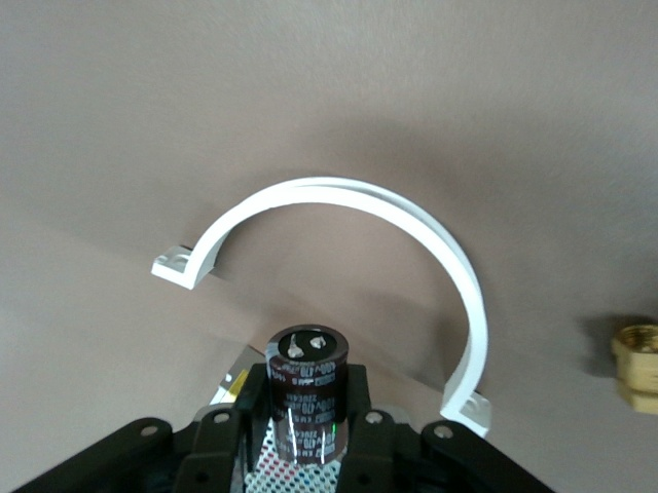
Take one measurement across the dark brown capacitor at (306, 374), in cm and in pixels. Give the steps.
Physical size ≈ 5.2 cm
Opposite edges: (306, 325), (306, 463)
Apparent size = 463 − 325 = 138 px
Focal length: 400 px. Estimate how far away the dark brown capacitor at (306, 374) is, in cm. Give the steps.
Depth = focal length × physical size ÷ apparent size = 400 × 5.2 ÷ 138 = 15.1 cm
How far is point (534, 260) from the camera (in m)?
0.190
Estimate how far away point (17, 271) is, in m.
0.271
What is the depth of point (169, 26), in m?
0.186
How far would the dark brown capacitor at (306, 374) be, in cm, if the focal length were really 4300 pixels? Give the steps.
Depth = focal length × physical size ÷ apparent size = 4300 × 5.2 ÷ 138 = 162.0 cm
